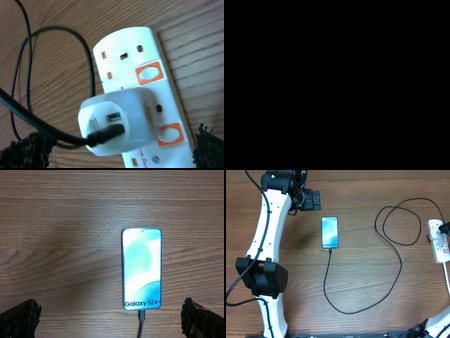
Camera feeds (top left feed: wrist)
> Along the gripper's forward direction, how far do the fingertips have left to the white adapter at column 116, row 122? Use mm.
16 mm
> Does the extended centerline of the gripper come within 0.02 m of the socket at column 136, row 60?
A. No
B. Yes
A
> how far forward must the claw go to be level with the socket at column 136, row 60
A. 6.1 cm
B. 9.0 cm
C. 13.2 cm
A
